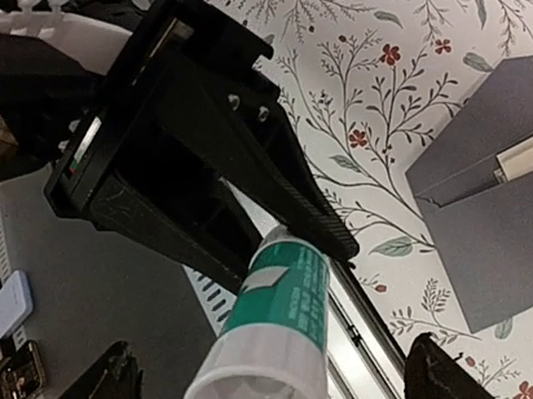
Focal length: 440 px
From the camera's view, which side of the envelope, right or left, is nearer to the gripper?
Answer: left
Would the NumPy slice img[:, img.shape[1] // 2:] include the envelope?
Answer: yes
